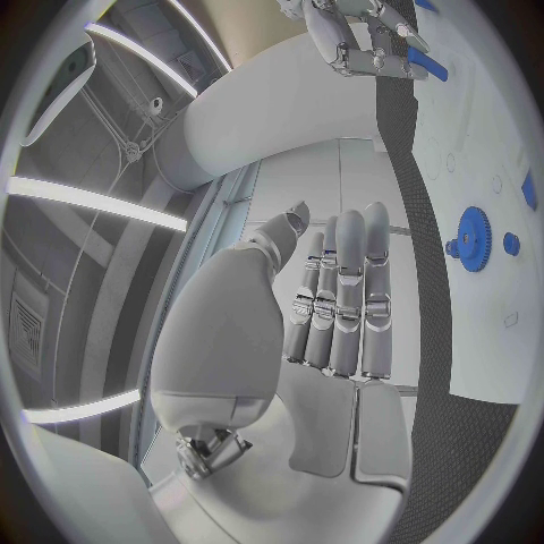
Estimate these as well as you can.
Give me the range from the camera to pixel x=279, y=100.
The z-distance from the camera to pixel x=279, y=100 is 855 millimetres.
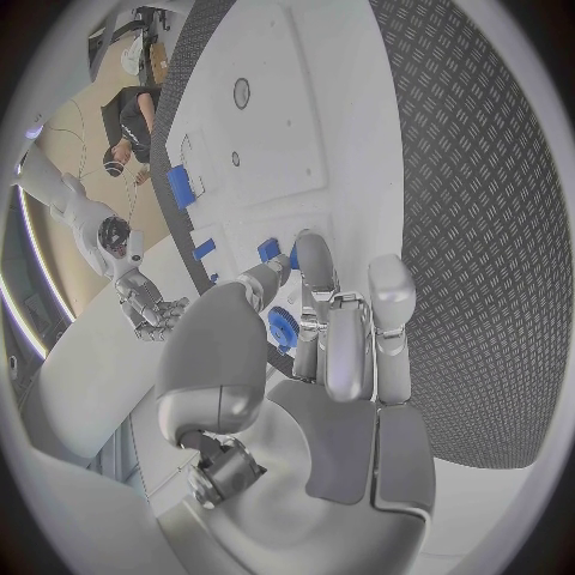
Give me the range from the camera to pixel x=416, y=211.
The z-distance from the camera to pixel x=416, y=211 is 79 millimetres.
